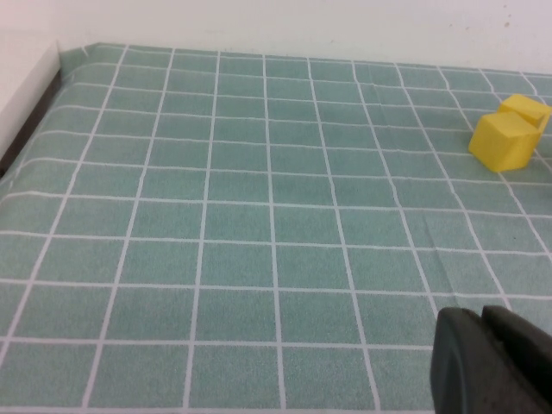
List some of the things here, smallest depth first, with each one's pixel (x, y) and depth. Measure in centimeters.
yellow cube: [501, 141], 42.3 cm
yellow cube: [536, 113], 45.1 cm

